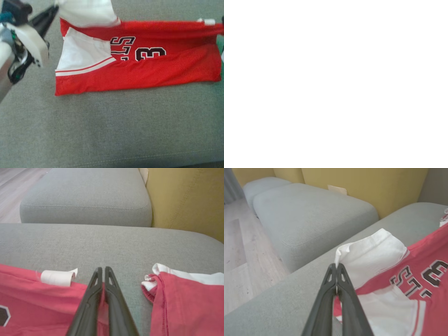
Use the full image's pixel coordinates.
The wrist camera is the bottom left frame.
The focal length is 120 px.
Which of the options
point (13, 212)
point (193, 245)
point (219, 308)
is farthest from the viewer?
point (13, 212)

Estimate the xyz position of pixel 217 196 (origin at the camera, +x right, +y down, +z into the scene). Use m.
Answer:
(0.283, -0.150, 0.331)

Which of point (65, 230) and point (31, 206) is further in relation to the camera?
point (31, 206)

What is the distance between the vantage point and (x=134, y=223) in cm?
47.0

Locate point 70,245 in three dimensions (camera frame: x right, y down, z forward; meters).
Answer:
(-0.089, -0.015, 0.239)

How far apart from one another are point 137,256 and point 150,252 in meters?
0.032

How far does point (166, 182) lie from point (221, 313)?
432 millimetres

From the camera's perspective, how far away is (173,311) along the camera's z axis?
11.9 cm

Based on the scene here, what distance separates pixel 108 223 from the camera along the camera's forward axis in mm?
456

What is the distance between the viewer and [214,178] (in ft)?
0.991

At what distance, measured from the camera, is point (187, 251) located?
26.5cm

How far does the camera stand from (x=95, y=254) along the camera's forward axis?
0.744 ft

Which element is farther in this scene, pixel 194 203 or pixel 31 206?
pixel 31 206

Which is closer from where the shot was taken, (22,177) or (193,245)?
(193,245)

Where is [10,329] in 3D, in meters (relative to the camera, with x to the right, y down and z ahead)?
(-0.126, 0.097, 0.121)

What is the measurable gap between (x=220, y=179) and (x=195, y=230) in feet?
0.514

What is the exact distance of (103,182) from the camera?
20.22 inches

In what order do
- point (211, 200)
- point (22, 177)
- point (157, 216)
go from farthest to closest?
point (22, 177) > point (157, 216) > point (211, 200)

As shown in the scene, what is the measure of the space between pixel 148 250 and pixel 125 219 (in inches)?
9.34

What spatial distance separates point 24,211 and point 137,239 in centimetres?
45.8

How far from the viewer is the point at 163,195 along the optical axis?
1.464ft

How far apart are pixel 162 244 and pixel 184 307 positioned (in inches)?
6.74

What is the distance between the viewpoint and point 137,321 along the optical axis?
0.152 meters
